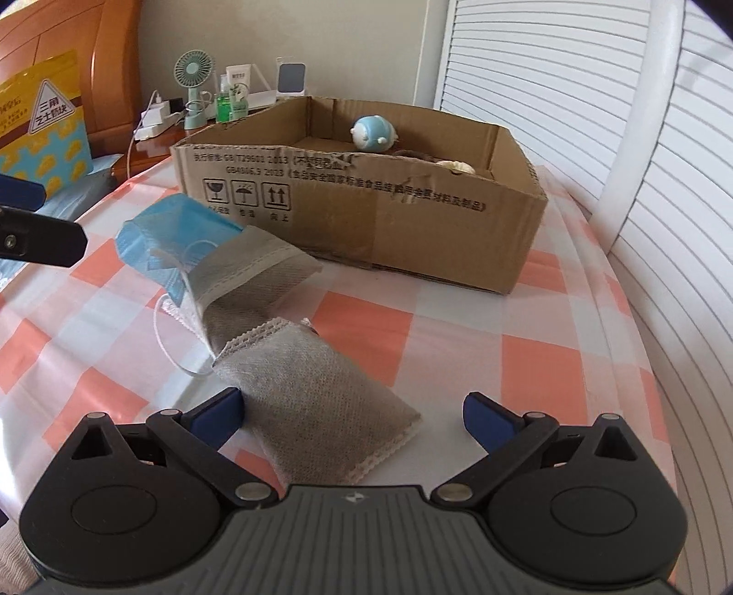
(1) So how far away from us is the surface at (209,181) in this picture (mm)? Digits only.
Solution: 212
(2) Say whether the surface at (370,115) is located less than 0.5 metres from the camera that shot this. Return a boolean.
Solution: True
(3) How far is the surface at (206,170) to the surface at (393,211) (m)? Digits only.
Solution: 0.132
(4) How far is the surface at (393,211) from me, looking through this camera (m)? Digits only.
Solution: 0.197
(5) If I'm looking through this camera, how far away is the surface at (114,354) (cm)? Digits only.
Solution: 16.7
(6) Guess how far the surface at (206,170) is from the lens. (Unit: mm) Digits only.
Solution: 206
